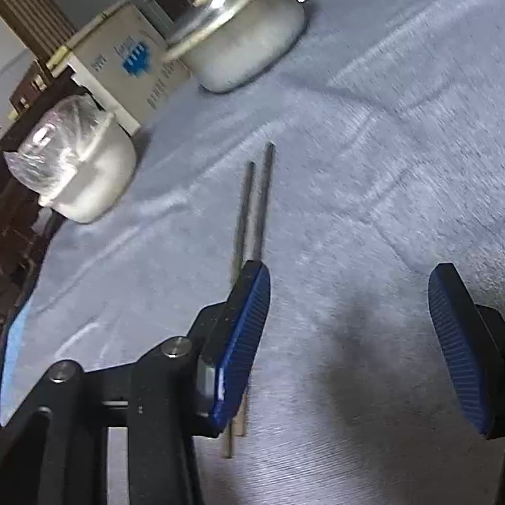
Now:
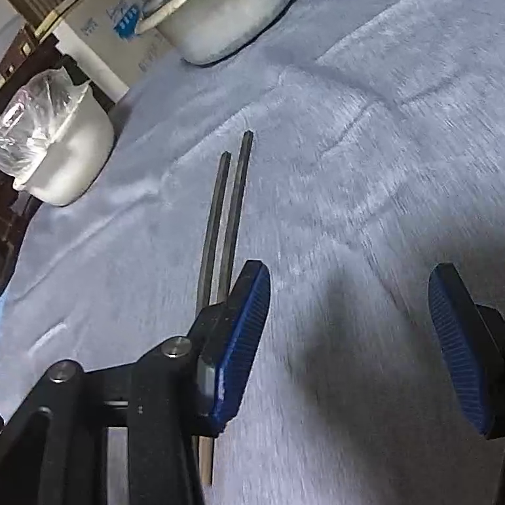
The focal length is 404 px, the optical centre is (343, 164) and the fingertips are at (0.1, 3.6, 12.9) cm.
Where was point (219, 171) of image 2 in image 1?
[245, 177]
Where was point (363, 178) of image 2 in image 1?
[372, 171]
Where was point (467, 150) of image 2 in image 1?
[455, 142]
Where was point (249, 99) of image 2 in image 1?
[268, 117]
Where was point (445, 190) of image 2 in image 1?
[438, 172]
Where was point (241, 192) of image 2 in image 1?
[266, 192]
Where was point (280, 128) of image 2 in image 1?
[297, 140]
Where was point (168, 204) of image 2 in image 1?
[197, 210]
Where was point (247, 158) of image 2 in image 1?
[270, 165]
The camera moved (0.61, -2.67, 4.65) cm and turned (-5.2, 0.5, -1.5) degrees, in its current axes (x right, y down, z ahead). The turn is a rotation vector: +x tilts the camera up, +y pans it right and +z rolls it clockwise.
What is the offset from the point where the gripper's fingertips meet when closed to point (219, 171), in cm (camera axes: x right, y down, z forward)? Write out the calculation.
Same point in image 1: (245, 177)
Lens distortion: small
Without the rotation = (245, 177) rotated by (5.2, -0.5, 1.5) degrees = (241, 138)
Parallax in y = 138 - 171 = -33 px
Pixels from centre = 138 - 164 = -26 px
Depth = (focal length × move down - pixels from centre × move ahead) / parallax = (404 × (-2.67) - (-26) × 4.65) / (-33) = (-1078.68 - (-120.9)) / (-33) = -957.78 / (-33) = 29.0 cm
Right of the camera ≈ -9.3 cm
Down from the camera ≈ 0.5 cm
From the fingertips = (right, down, depth) - fingertips = (-9.3, 0.5, 29.0) - (0.1, 3.6, 12.9) = (-9.4, -3.1, 16.1) cm
Between the fingers? no
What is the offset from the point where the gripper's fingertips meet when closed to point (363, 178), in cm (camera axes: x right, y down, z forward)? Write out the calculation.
Same point in image 1: (372, 171)
Lens distortion: small
Without the rotation = (372, 171) rotated by (5.2, -0.5, 1.5) degrees = (369, 135)
Parallax in y = 135 - 178 = -43 px
Pixels from centre = 135 - 164 = -29 px
Depth = (focal length × move down - pixels from centre × move ahead) / parallax = (404 × (-2.67) - (-29) × 4.65) / (-43) = (-1078.68 - (-134.85)) / (-43) = -943.83 / (-43) = 21.9 cm
Right of the camera = (x - centre x) × depth / focal length = (363 - 343) × 21.9 / 404 = 1.1 cm
Down from the camera = (y - centre y) × depth / focal length = (178 - 164) × 21.9 / 404 = 0.8 cm
From the fingertips = (right, down, depth) - fingertips = (1.1, 0.8, 21.9) - (0.1, 3.6, 12.9) = (1.0, -2.8, 9.0) cm
Between the fingers? no
